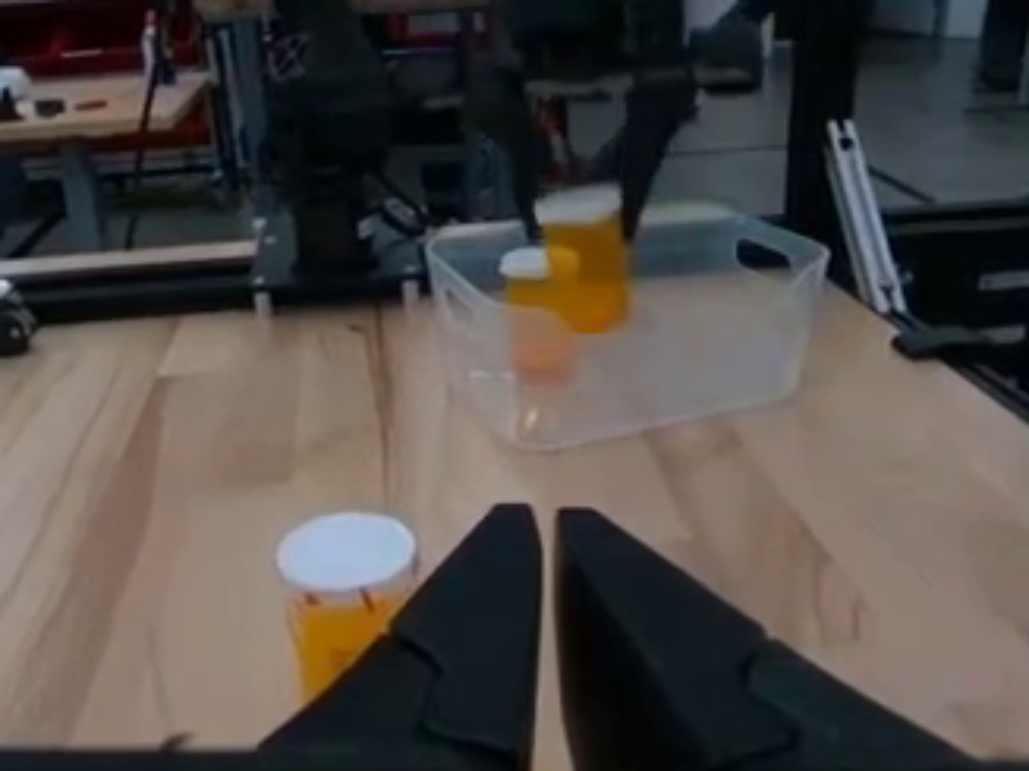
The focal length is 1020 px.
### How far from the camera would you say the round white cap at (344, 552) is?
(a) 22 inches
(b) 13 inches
b

